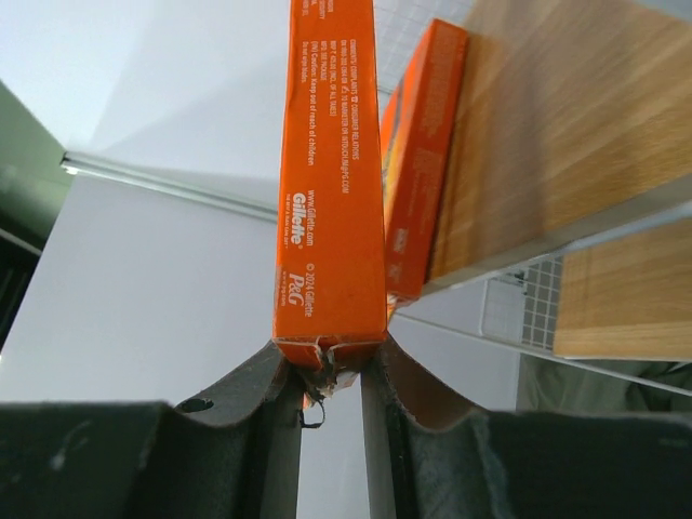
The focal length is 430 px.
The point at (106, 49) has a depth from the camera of 50.2 centimetres.
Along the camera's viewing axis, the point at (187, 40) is 46.9 centimetres out.
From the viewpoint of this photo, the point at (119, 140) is 70.7 centimetres away.
